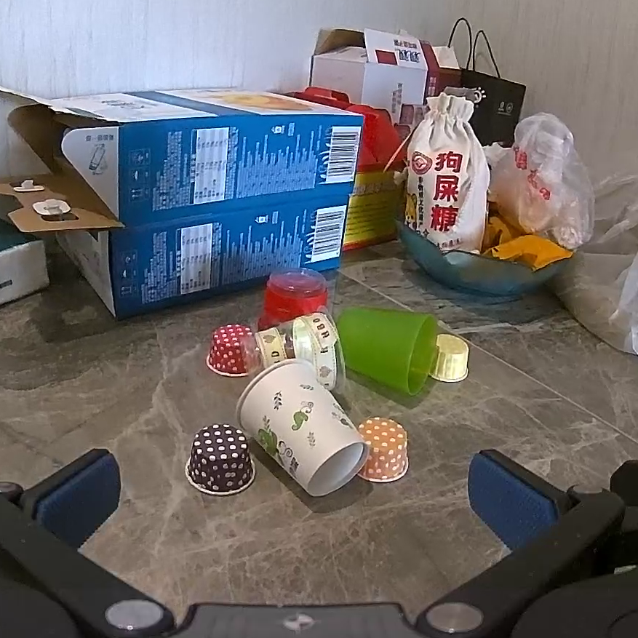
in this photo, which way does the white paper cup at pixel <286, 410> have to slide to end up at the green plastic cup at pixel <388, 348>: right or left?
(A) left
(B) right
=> (B) right
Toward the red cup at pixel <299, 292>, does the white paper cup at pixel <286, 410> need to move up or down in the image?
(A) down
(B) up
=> (B) up
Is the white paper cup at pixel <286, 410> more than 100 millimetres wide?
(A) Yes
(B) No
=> (B) No
